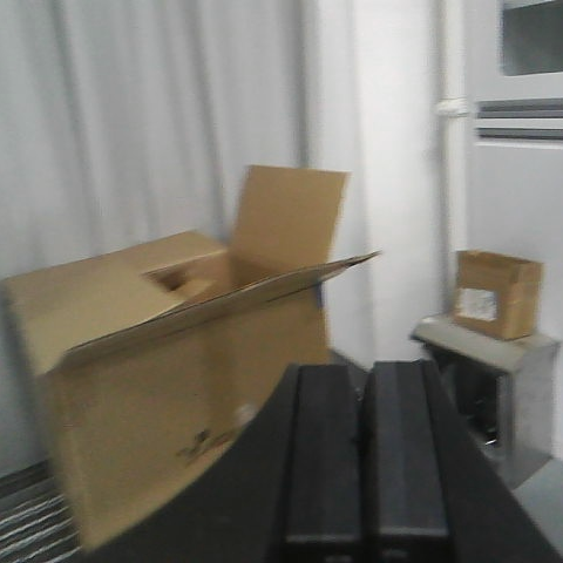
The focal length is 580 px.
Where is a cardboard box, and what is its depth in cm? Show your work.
Position in the image: (496, 299)
Edge pixels: (456, 290), (538, 301)
Apparent size = √((538 − 456)² + (301 − 290)²) = 83 px
True size ≈ 21.2 cm
Depth = focal length × true size ÷ apparent size = 580 × 21.2 ÷ 83 = 148.1 cm
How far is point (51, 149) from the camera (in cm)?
134.5
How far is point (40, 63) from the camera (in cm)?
129.4
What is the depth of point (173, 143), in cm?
148.2
